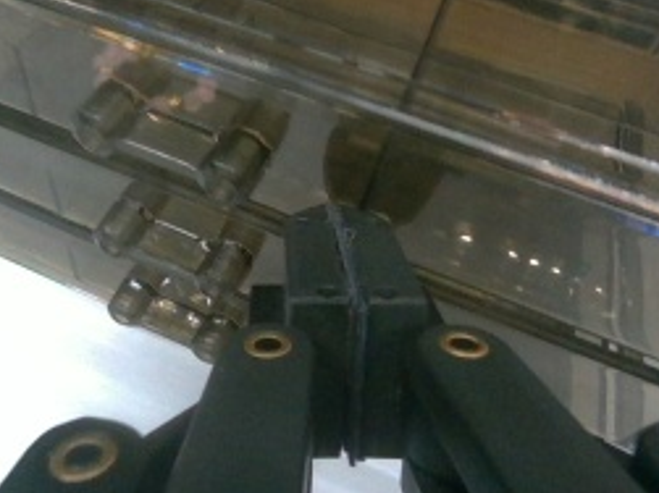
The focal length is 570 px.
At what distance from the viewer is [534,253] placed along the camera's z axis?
0.103m

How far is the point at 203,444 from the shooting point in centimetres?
5.6

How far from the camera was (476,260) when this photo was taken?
93 mm

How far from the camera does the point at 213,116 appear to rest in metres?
0.100

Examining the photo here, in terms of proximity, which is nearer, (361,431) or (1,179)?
(361,431)

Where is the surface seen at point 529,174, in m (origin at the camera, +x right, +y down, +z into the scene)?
(0.029, -0.011, 0.087)

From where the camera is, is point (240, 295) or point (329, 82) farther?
point (240, 295)

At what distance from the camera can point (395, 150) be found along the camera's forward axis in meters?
0.094

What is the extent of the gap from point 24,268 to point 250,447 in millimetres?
145

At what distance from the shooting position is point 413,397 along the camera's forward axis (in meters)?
0.078

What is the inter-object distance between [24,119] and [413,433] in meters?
0.101

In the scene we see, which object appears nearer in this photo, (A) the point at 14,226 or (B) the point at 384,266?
(B) the point at 384,266

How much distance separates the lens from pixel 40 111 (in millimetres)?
114

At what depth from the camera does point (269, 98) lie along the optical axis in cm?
9.3

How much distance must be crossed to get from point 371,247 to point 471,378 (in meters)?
0.026

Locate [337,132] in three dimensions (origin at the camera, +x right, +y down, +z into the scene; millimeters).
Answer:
(1, -19, 94)

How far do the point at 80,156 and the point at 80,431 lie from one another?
76mm
